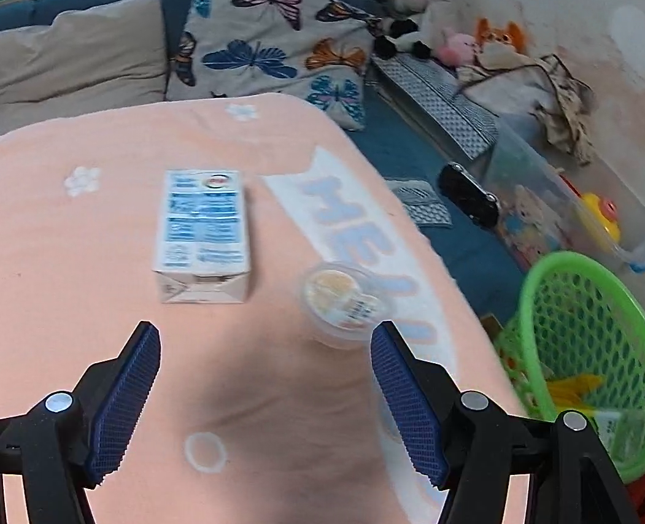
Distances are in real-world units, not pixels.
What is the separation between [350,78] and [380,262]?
902 millimetres

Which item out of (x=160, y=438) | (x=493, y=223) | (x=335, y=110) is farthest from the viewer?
(x=335, y=110)

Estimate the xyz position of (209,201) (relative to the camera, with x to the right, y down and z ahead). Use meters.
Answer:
(-0.085, -0.046, 0.276)

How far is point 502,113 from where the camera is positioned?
0.790 meters

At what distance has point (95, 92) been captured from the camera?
793 mm

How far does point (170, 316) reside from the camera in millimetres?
256

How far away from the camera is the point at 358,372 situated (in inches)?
10.38

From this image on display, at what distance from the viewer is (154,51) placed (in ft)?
2.821

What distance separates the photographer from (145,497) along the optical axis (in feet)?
0.576

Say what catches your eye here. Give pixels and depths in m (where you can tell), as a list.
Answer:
- bright green perforated plastic basket (589, 323)
- small round clear-plastic cup (343, 304)
- rectangular white-and-blue paper milk carton (202, 236): 0.253 m

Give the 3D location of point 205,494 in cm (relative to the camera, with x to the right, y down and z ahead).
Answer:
(-6.4, 14.2, 18.8)

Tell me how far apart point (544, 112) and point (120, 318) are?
1.018 m

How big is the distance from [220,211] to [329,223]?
0.369 ft

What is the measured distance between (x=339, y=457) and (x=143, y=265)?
0.670ft

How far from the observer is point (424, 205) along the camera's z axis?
0.870 meters

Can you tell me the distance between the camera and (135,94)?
2.789 feet

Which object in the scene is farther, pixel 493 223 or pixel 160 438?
pixel 493 223

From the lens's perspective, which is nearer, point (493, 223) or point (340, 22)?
point (493, 223)
